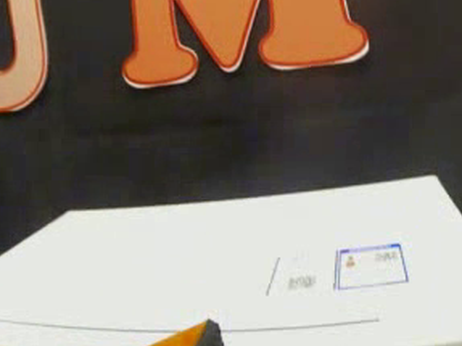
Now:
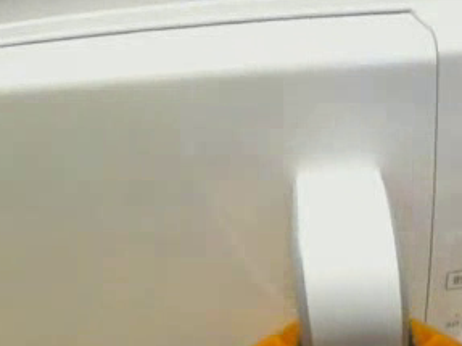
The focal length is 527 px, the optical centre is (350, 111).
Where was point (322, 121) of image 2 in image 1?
out of view
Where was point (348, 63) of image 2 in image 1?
out of view
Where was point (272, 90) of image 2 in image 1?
out of view
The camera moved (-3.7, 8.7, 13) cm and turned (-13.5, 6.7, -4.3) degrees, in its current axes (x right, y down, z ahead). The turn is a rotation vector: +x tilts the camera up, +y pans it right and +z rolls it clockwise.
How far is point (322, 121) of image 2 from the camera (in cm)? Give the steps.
Match in image 1: out of view, so can't triangulate
Depth ~ 10.6 cm
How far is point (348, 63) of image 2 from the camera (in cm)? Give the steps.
Match in image 1: out of view, so can't triangulate
Depth ~ 10.2 cm
